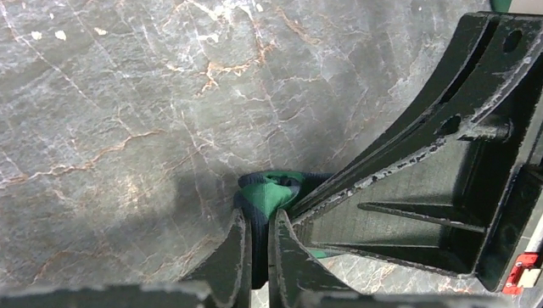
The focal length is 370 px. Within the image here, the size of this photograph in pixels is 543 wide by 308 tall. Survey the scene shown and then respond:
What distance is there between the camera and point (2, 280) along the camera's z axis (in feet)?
0.362

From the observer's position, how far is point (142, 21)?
14.3 centimetres

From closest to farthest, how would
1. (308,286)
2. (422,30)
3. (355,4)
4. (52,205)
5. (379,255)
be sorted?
(308,286)
(52,205)
(379,255)
(355,4)
(422,30)

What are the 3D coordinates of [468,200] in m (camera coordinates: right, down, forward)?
(0.082, 0.020, 0.153)

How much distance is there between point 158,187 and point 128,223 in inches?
0.69

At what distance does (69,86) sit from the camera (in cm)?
12.6

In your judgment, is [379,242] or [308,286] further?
[379,242]

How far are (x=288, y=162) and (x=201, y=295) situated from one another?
15.1 cm

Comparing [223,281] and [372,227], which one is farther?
[372,227]

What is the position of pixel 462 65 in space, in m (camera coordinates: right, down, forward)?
(0.074, -0.034, 0.144)

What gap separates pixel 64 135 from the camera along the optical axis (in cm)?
12.4

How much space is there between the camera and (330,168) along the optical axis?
20.2 centimetres

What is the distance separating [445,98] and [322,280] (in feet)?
0.338

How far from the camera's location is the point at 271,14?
183 millimetres

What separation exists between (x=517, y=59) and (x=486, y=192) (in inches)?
2.01

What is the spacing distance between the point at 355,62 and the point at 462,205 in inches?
4.15

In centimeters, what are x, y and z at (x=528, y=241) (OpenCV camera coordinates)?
(9.4, 3.2, 13.2)

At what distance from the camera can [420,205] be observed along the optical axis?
153 millimetres

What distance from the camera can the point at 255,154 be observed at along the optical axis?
172mm

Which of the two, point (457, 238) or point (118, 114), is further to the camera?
point (457, 238)

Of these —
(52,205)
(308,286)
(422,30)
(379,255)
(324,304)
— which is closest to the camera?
(324,304)

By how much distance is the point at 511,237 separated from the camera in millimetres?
135

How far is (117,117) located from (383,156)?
0.340 feet
